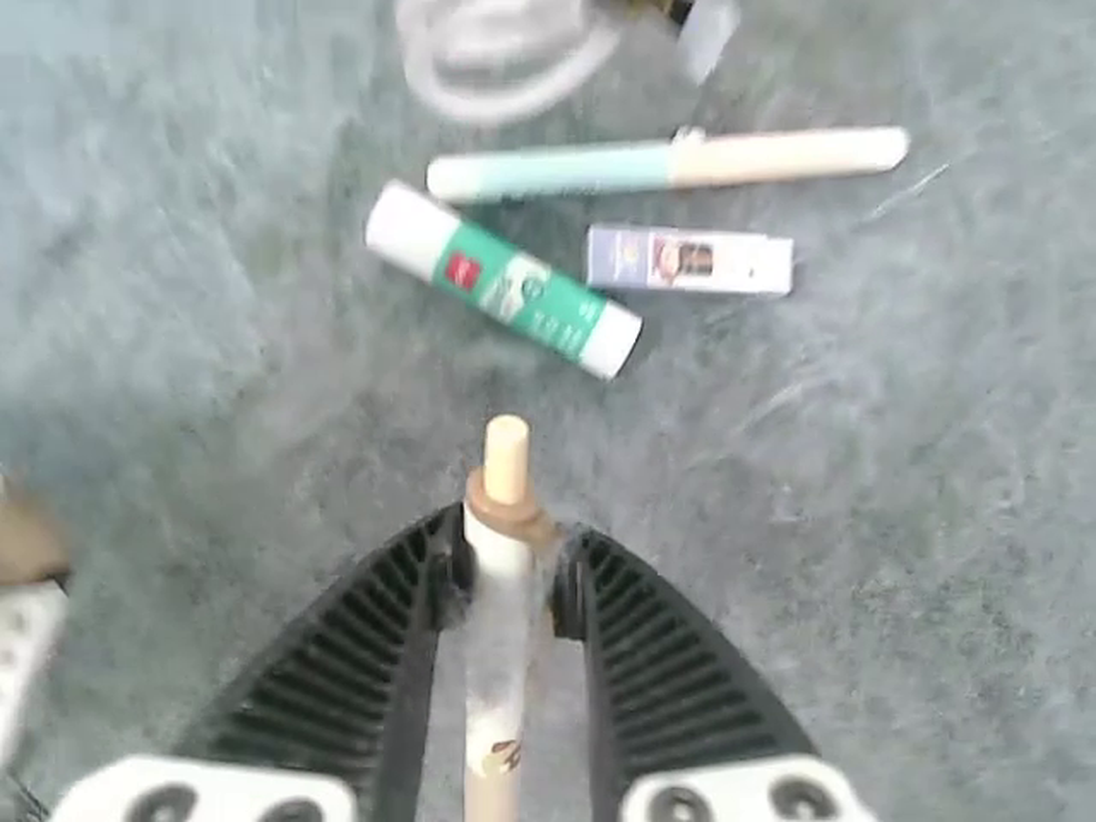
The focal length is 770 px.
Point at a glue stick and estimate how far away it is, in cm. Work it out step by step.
Location: (413, 232)
Edges: (372, 209), (629, 352)
Size in pixels = √((629 - 372)² + (352 - 209)²) = 294 px
Real size ≈ 8.3 cm
Depth = focal length · real size / size in pixels = 770 · 8.3 / 294 = 21.7 cm
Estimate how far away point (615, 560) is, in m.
0.121
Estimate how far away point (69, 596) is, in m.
0.232
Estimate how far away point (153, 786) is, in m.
0.072
